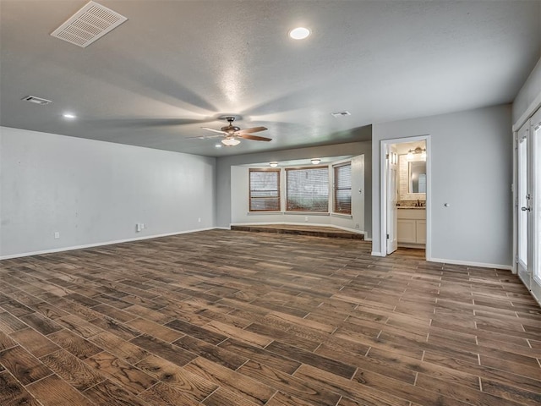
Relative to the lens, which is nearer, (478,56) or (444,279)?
(478,56)

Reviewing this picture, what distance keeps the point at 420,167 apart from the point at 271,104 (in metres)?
4.25

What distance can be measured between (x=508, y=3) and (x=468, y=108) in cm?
289

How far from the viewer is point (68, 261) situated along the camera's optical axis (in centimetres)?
521

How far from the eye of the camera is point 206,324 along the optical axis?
8.57 ft

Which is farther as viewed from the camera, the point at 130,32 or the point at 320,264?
the point at 320,264

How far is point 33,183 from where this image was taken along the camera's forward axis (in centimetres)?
584

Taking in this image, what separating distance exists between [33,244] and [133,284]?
363 cm

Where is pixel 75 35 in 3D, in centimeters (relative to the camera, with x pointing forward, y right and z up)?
(239, -162, 139)

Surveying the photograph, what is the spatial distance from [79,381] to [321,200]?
883 cm

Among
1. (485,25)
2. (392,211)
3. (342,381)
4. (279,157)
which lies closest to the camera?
(342,381)

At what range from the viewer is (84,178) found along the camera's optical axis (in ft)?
21.8

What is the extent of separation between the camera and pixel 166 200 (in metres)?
8.53

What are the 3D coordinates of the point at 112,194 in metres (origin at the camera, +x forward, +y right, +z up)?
(7.18, -3.93, 0.22)

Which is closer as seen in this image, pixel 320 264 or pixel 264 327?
pixel 264 327

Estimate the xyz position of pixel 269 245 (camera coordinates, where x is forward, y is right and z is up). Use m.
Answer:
(6.78, -0.03, -1.00)

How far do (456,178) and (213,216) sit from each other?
7.49 m

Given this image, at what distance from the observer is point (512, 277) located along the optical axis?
4.01 m

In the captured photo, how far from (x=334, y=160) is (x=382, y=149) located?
368 centimetres

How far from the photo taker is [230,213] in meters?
9.90

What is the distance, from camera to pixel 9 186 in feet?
18.2

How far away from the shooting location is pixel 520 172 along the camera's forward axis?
158 inches

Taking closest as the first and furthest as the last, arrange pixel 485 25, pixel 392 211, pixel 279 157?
pixel 485 25 → pixel 392 211 → pixel 279 157
